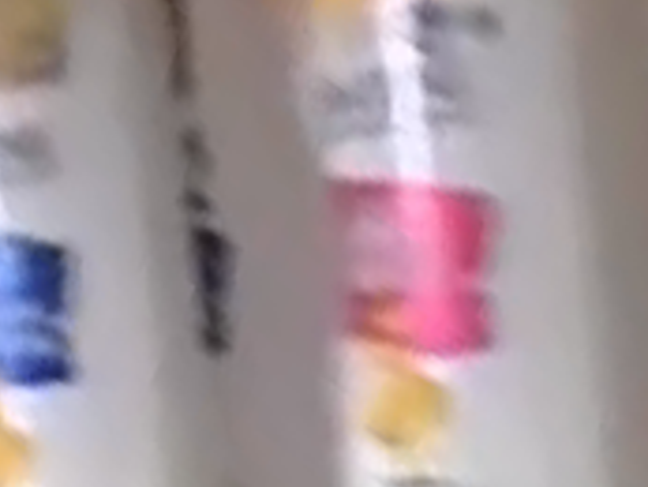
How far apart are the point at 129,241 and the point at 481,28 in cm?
8.3

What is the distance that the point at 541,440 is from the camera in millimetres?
354

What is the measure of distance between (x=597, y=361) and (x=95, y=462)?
91mm

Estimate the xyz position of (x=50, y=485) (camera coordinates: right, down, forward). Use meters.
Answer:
(-0.048, 0.043, 0.388)

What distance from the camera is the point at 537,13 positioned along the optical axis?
1.168 ft

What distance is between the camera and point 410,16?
0.360m

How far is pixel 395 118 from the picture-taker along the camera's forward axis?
1.194 feet

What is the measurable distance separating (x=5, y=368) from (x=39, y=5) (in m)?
0.066

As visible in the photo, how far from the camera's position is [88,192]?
1.302 ft

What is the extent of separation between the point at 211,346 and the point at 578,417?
109 millimetres

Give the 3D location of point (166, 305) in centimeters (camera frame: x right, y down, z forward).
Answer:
(-3.0, 1.2, 41.6)

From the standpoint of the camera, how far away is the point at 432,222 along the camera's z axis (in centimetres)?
36.0

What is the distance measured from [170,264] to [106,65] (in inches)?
1.73

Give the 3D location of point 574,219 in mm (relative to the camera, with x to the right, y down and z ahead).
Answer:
(39, -4, 354)

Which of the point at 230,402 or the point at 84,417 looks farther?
the point at 230,402

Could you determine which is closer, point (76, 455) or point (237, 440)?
point (76, 455)

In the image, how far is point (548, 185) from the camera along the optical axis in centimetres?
35.5

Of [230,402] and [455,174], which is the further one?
[230,402]

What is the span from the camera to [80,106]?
398 mm

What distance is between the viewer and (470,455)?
35.4cm

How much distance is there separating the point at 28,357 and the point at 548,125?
0.105 metres
